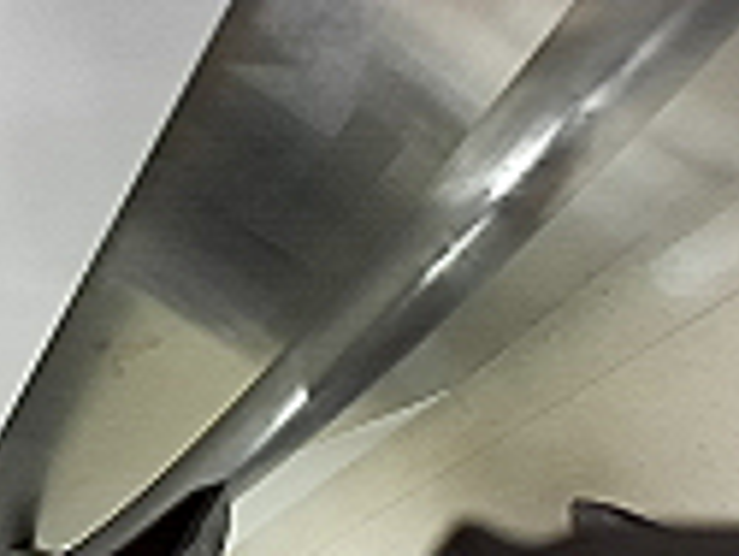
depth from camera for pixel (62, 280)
14 centimetres.
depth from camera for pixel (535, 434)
90 centimetres.
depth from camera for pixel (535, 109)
16 centimetres.
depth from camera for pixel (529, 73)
16 centimetres.
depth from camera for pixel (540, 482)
89 centimetres.
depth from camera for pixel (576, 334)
87 centimetres.
